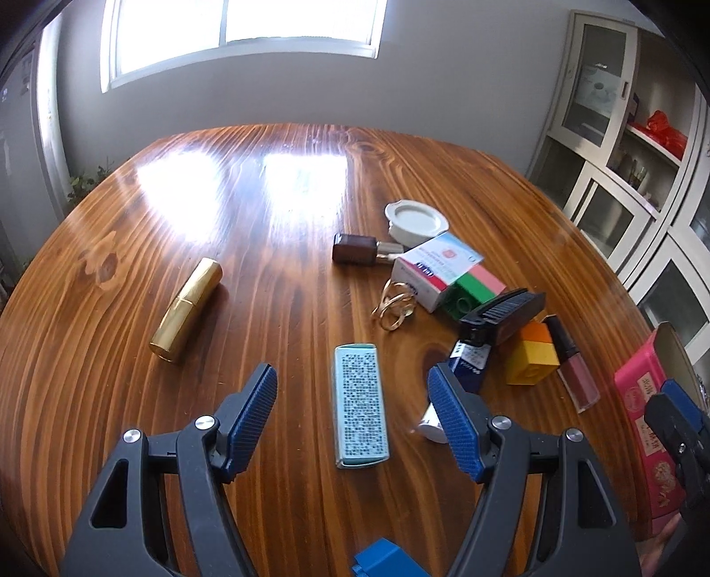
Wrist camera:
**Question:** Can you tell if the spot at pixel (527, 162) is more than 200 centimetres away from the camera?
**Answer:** no

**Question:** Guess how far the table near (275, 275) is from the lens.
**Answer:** 21.6 centimetres

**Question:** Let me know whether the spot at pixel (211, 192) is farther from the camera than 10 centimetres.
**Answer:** yes

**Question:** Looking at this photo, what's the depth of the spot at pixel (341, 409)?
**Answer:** 12.7 centimetres

